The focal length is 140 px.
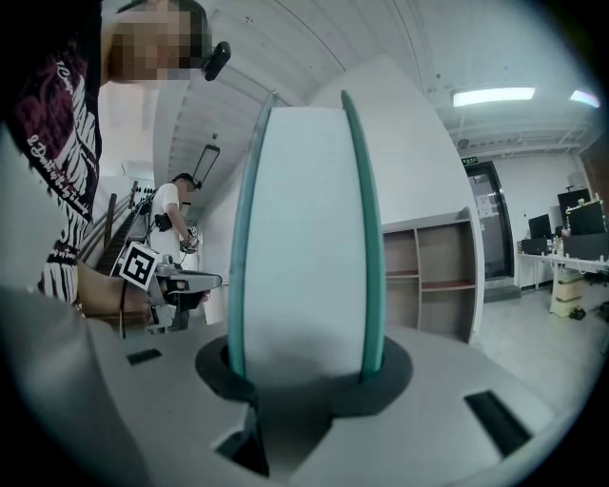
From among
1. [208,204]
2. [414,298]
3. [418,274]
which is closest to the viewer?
[418,274]

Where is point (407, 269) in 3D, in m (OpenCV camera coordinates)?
(0.550, 0.149, 0.661)

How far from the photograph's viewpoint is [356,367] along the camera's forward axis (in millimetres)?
52

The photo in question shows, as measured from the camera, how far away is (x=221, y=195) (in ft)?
8.597

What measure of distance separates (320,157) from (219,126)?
7.411 feet

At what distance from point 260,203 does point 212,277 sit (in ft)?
0.937

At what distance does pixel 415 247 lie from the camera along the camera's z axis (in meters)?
0.641

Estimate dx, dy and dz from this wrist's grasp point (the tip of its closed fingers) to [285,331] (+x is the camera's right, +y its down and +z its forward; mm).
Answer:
(-1, -15, -51)

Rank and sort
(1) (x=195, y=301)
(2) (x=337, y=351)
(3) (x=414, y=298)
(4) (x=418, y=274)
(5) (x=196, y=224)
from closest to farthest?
(2) (x=337, y=351) → (1) (x=195, y=301) → (4) (x=418, y=274) → (3) (x=414, y=298) → (5) (x=196, y=224)

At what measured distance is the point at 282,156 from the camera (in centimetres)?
7.0

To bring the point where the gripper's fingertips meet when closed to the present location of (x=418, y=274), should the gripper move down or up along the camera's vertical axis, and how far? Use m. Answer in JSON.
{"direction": "down", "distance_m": 0.092}

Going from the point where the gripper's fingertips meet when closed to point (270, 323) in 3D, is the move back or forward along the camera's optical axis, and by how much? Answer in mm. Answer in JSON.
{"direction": "back", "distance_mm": 51}

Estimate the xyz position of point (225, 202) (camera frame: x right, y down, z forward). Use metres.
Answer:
(-1.420, -0.720, 2.387)

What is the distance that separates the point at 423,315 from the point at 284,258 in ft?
2.981

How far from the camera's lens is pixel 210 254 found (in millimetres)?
2947

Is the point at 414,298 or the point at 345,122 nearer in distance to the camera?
the point at 345,122

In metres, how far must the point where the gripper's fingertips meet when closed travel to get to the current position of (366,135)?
1.126

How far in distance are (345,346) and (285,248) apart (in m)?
0.051

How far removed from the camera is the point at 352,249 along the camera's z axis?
0.061 meters

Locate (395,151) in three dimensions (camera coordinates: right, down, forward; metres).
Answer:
(0.545, -0.538, 0.693)

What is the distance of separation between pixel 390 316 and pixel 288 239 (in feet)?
3.015

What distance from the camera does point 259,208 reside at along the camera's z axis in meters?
0.065

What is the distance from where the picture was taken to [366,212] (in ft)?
0.209

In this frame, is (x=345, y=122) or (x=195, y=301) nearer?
(x=345, y=122)

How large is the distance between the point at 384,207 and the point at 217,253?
289.7 cm

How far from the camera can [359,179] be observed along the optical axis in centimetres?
6.7
